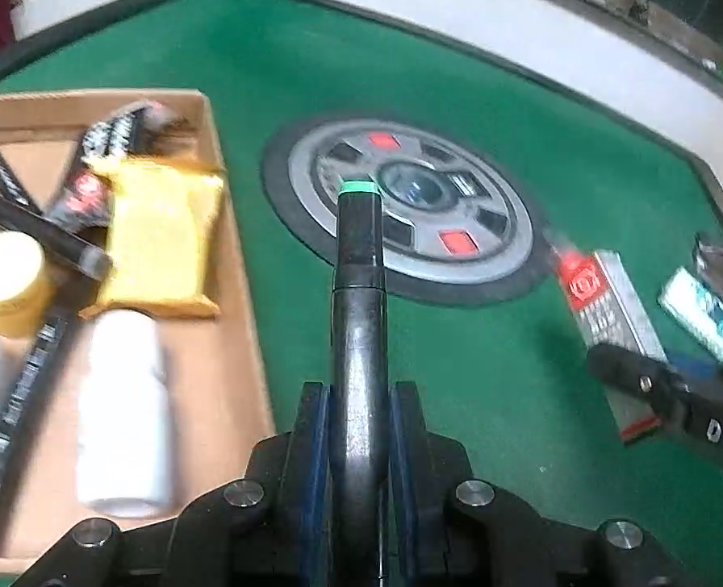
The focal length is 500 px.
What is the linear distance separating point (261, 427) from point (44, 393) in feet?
0.317

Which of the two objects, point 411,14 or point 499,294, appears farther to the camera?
point 411,14

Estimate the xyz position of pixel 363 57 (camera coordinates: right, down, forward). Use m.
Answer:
(0.003, -0.265, 0.516)

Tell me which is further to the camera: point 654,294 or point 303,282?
point 654,294

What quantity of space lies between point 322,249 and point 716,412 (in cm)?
22.1

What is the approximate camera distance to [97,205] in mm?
217

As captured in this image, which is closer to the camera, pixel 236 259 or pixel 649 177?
pixel 236 259

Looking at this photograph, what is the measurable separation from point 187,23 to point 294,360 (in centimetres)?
45.6

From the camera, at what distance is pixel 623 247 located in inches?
15.34

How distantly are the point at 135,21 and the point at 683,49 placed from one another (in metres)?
1.327

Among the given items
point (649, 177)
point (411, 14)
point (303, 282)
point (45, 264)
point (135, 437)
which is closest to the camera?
point (135, 437)

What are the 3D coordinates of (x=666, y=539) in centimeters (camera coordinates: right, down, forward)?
(16.5, 13.5, 20.7)

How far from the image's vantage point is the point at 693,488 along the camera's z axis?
23.4 cm

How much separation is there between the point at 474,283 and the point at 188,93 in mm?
227

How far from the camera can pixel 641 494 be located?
225 mm

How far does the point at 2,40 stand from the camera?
0.749 meters

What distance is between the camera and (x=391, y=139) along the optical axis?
397 mm

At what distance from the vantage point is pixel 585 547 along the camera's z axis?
0.066 meters

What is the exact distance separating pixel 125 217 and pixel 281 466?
157mm

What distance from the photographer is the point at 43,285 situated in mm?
185

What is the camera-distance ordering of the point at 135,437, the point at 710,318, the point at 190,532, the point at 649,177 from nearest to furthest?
the point at 190,532
the point at 135,437
the point at 710,318
the point at 649,177

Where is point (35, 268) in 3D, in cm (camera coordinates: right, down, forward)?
(-13.9, -1.0, 17.9)

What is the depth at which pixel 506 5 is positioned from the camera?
109.7 cm
